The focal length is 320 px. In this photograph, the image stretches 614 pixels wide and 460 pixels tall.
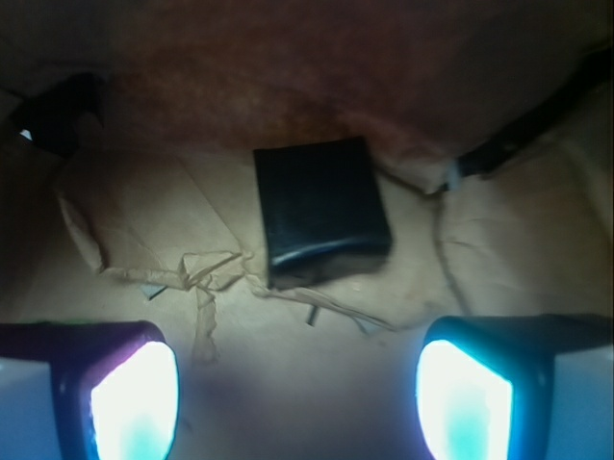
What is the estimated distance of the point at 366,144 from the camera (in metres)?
0.117

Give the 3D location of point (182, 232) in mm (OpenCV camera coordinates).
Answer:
(-48, 1, 119)

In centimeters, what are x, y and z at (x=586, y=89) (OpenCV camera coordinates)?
(6.5, -3.3, 6.9)

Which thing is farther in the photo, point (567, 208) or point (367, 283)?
point (367, 283)

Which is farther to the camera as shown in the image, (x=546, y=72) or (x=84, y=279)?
(x=84, y=279)

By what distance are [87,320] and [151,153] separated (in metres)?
0.069

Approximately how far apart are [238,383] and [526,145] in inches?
4.53

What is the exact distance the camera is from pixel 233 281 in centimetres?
11.5

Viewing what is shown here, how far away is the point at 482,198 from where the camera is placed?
110mm

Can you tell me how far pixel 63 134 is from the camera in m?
0.111

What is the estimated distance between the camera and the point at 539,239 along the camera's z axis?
0.095 m

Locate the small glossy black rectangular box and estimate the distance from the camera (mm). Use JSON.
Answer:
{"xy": [320, 207], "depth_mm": 104}

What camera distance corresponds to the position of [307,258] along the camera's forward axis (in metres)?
0.098

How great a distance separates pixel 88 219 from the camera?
114 mm

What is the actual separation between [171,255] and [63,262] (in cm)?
4.1

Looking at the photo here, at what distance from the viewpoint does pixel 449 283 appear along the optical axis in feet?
0.397

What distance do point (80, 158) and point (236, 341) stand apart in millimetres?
97
